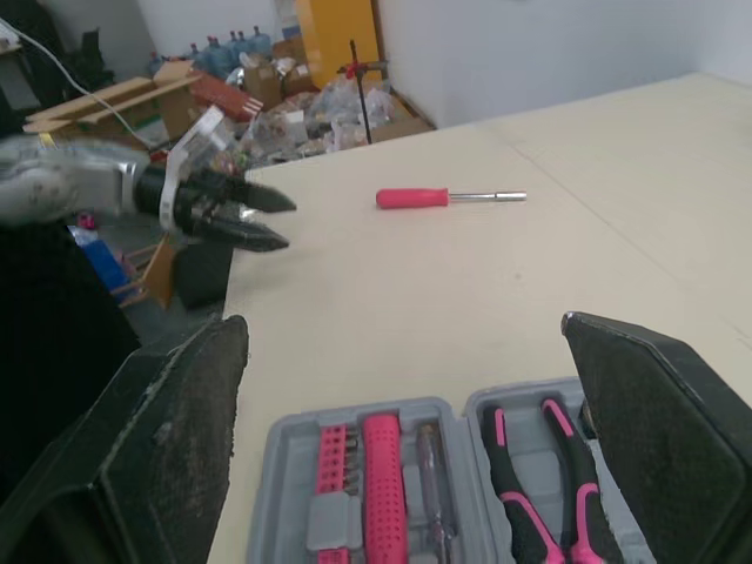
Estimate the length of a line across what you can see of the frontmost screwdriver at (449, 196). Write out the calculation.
Physical size ≈ 17.3 cm
Endpoints: (376, 199), (525, 193)
Size in pixels = √((525 − 376)² + (199 − 193)²) = 149 px
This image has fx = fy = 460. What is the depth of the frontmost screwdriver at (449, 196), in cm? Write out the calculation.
Depth = focal length × physical size ÷ size in pixels = 460 × 17.3 ÷ 149 = 53.4 cm
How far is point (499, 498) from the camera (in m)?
0.248
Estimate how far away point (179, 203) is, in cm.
40.7
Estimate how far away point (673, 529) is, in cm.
6.7
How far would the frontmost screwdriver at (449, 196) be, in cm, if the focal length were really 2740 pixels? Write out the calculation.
Depth = focal length × physical size ÷ size in pixels = 2740 × 17.3 ÷ 149 = 318.1 cm
